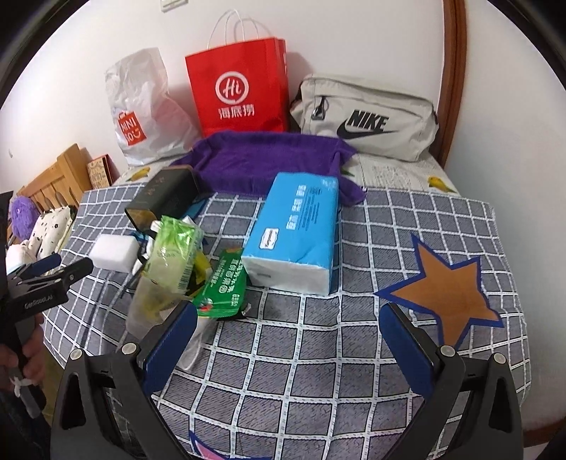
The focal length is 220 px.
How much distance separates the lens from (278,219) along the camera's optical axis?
23.4 centimetres

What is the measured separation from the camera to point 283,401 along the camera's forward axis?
0.150 meters

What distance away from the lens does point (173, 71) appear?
0.441m

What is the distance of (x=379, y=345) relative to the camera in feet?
0.588

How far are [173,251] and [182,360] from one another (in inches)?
4.57

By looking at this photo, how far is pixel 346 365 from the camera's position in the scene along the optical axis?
0.542ft

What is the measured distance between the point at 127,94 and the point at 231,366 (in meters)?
0.600

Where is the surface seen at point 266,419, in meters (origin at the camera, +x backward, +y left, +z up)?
(-0.140, 0.018, -0.154)

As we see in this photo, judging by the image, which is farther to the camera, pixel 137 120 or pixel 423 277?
pixel 137 120

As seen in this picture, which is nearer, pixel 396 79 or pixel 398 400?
pixel 398 400

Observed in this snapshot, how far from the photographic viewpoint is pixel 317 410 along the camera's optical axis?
0.466 feet

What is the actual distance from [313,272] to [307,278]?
0.012 metres

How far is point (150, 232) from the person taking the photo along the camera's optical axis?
0.793 ft

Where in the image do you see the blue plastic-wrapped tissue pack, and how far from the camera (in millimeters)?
(297, 230), 221 millimeters

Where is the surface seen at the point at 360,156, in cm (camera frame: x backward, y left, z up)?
(-44.3, -16.3, 18.9)

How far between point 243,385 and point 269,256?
0.128 metres

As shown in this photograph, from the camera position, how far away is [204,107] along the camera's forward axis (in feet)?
1.482
